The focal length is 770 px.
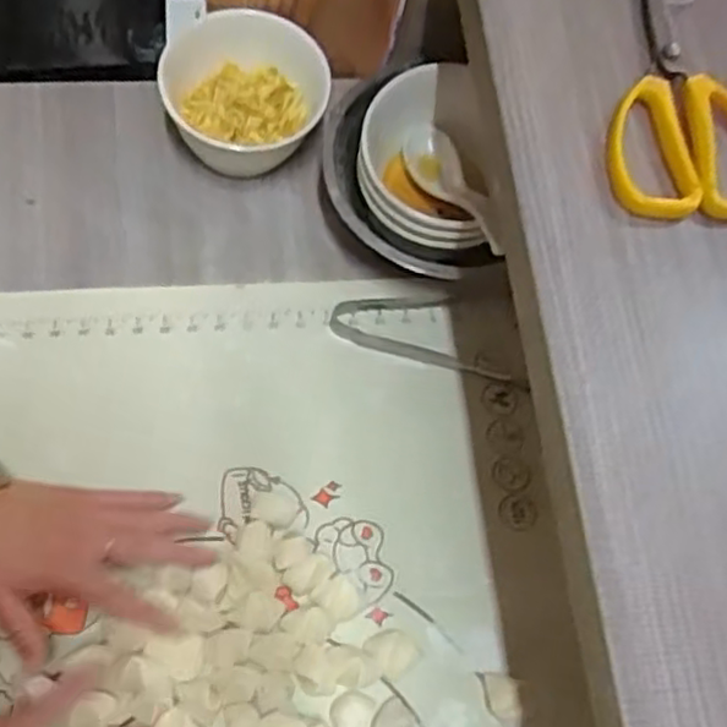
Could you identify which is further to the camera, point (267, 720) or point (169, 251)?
point (169, 251)

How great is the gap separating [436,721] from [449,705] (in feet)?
0.045

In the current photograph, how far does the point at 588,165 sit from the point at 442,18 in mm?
215

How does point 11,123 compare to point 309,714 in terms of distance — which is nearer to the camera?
point 309,714

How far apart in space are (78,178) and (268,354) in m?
0.203

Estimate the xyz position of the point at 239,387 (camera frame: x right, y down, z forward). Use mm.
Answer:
(-91, 19, 563)

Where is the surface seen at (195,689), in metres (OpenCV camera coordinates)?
(-0.104, 0.203, 0.444)

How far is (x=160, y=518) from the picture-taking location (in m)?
0.482

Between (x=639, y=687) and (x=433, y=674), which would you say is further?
(x=433, y=674)

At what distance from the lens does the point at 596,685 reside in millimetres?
336

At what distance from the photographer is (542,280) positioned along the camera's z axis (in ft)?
1.382

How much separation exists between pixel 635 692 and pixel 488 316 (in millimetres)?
328

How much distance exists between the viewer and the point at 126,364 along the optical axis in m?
0.553

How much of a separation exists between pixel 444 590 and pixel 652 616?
18.2 centimetres

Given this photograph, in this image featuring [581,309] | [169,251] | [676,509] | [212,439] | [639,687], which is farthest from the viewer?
[169,251]

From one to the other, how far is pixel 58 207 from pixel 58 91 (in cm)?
10.6

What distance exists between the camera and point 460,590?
0.508 metres

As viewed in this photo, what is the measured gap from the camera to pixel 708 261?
0.449m

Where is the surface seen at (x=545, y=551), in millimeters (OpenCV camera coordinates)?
(122, 130, 534)

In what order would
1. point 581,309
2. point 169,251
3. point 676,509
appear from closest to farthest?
point 676,509 < point 581,309 < point 169,251

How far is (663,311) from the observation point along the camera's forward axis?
430 millimetres

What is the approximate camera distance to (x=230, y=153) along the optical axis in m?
0.590

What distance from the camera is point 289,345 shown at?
0.585m
